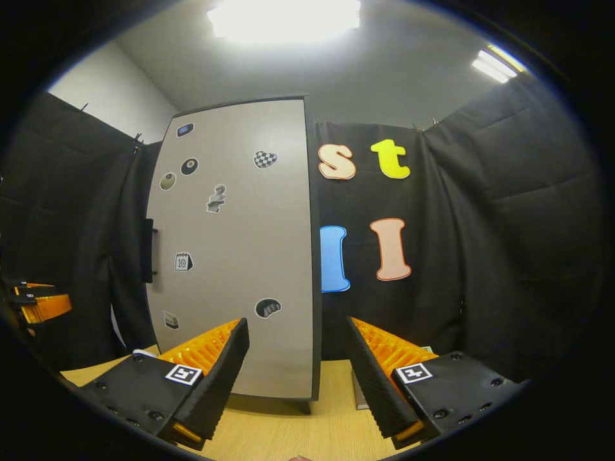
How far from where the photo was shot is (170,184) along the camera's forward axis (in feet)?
1.27

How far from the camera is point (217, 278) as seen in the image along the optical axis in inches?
13.30

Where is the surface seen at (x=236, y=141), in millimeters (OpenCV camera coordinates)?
(-143, -208, 367)

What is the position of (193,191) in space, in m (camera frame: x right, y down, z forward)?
(-0.234, -0.094, 0.370)

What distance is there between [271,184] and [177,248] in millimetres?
247

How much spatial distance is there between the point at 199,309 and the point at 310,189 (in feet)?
1.11

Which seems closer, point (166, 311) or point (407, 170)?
point (166, 311)

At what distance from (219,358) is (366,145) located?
47.22 inches

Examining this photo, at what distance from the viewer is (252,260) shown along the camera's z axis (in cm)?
33.0

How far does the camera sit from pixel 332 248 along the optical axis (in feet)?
3.05

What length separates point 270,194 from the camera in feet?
1.11

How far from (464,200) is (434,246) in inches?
11.64

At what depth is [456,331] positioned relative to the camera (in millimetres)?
656

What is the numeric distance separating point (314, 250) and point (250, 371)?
12.96 inches

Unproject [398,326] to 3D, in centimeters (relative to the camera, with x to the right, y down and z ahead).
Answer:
(45.5, 52.8, 84.2)

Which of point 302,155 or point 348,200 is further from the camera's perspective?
point 348,200

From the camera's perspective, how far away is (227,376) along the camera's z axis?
76mm

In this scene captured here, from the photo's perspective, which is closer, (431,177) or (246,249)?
(246,249)

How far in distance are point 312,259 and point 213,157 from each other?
1.014 feet

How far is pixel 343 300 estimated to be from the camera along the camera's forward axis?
0.92 meters

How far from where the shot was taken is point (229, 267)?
335mm
